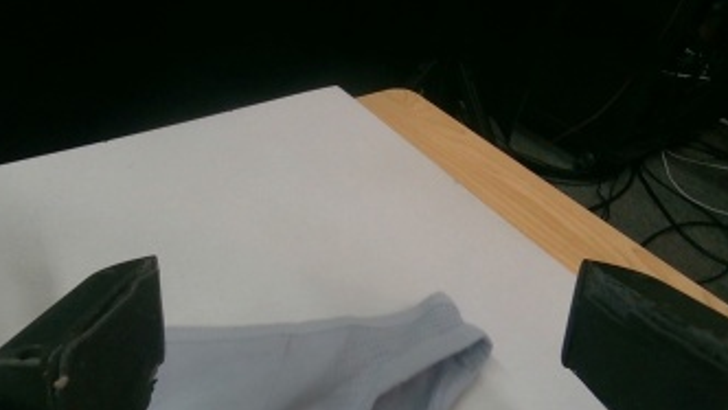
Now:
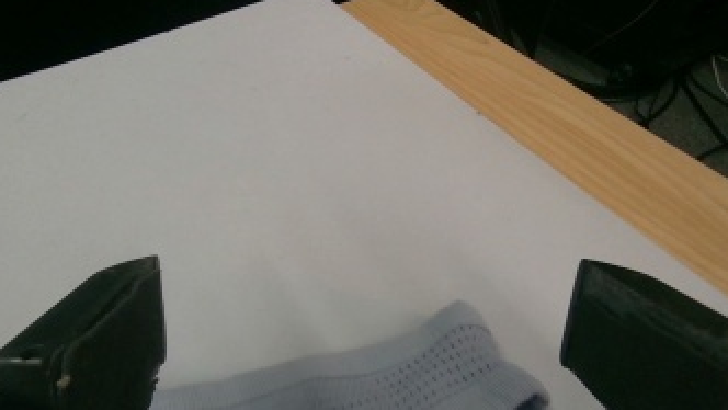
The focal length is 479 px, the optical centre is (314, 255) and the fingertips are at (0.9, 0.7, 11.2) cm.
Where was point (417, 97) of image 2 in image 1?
[413, 169]
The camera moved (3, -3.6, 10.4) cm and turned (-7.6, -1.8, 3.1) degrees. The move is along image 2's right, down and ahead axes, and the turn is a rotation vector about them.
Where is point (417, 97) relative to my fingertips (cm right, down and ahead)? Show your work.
Same point in image 1: (413, 169)
Lens distortion: small
Corrected for the turn = (413, 169) rotated by (7.6, 1.8, -3.1) degrees = (426, 95)
Disparity in x = 426 - 417 = 9 px, too small to triangulate
Estimated depth ≈ 29.8 cm
Right of the camera = (x - centre x) * depth / focal length = (417 - 314) * 29.8 / 479 = 6.4 cm
Down from the camera = (y - centre y) * depth / focal length = (97 - 255) * 29.8 / 479 = -9.8 cm
Offset = (right, down, depth) - fingertips = (6.4, -9.8, 29.8) - (0.9, 0.7, 11.2) = (5.5, -10.5, 18.6) cm
Between the fingers? no
